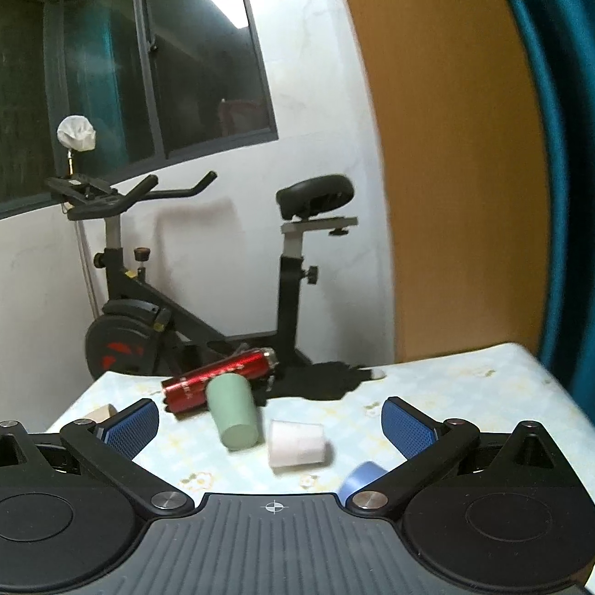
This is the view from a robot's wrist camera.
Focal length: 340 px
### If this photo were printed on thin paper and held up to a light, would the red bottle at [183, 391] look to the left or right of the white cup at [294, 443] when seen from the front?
left

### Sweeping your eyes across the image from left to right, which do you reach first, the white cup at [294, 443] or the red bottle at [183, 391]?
the red bottle

